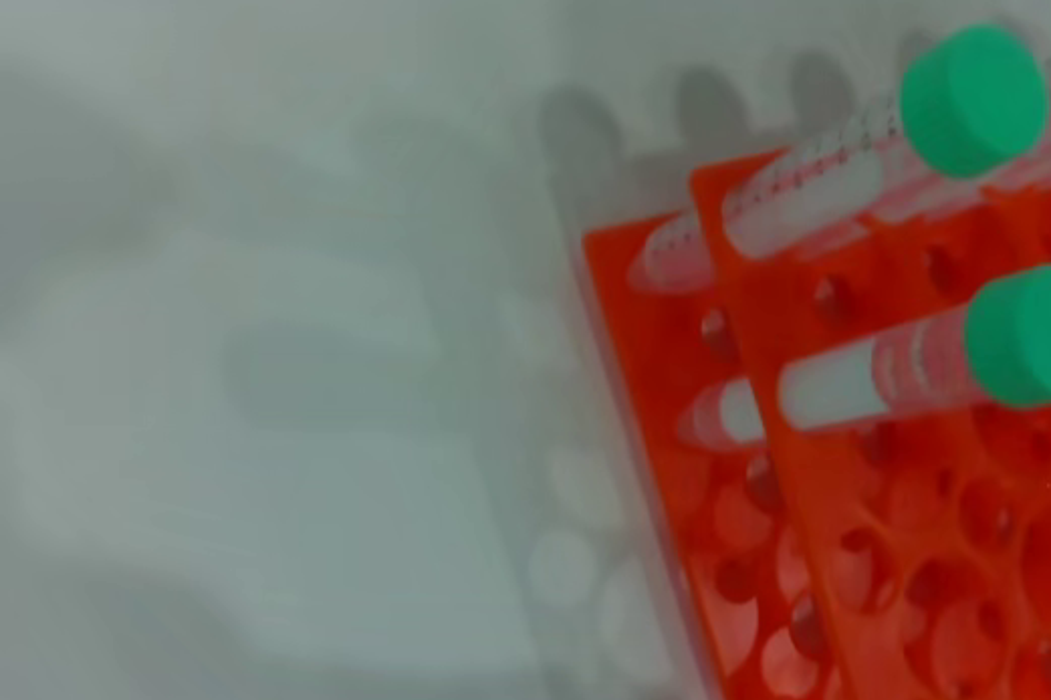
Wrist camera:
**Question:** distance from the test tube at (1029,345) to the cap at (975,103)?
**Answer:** 37 millimetres.

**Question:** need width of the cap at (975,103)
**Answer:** 23 millimetres.

